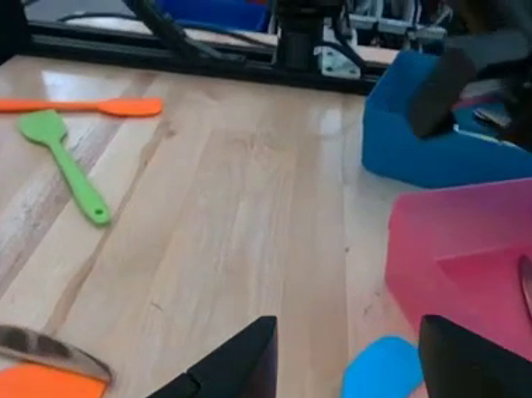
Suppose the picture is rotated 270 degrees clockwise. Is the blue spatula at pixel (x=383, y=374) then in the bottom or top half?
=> Top
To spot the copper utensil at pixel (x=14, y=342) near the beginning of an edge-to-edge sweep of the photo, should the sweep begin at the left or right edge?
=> Left
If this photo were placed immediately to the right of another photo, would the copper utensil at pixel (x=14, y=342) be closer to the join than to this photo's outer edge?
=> Yes
